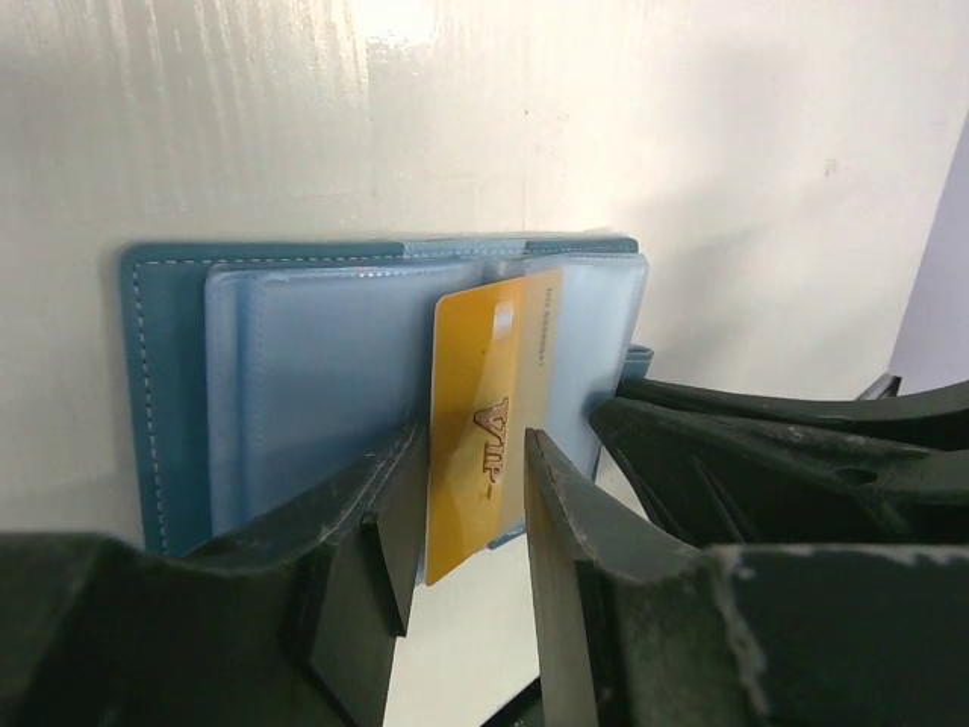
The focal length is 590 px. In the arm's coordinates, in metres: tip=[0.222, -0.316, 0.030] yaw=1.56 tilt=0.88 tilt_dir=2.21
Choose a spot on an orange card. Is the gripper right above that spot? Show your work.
Orange card: at (480, 409)
Spot straight below the gripper: (438, 416)
Gap right in the picture ≈ 0.015 m
Gap up in the picture ≈ -0.003 m
Picture right, in the arm's axes = (cos(yaw), sin(yaw)) = (cos(1.56), sin(1.56)) = (0.011, 1.000)
Picture up, in the arm's axes = (-sin(yaw), cos(yaw)) = (-1.000, 0.011)
Move = gap right × picture right + gap up × picture up = 0.015 × (0.011, 1.000) + (-0.003) × (-1.000, 0.011) = (0.003, 0.015) m
New position = tip + move = (0.222, -0.316) + (0.003, 0.015) = (0.225, -0.301) m
Distance to move = √(0.003² + 0.015²) = 0.015 m
Lined up (within 0.02 m)? 0.015 < 0.02, so yes
